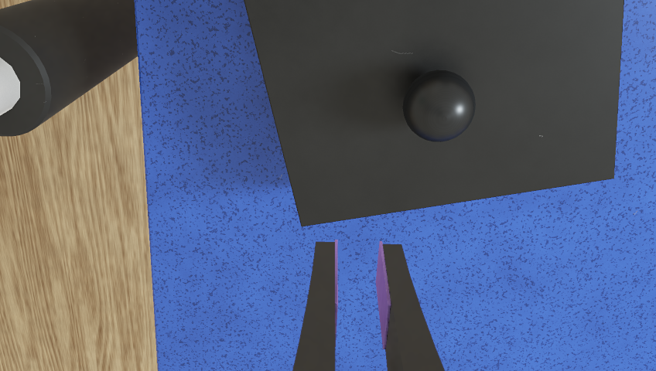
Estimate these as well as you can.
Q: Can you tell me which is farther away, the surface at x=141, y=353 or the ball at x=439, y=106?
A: the surface at x=141, y=353
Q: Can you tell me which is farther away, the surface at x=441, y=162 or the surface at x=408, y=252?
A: the surface at x=408, y=252
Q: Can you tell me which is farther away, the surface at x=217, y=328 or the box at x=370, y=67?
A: the surface at x=217, y=328
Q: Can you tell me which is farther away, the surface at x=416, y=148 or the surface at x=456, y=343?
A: the surface at x=456, y=343
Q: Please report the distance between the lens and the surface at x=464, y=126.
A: approx. 312 mm
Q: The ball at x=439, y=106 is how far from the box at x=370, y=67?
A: approx. 57 mm
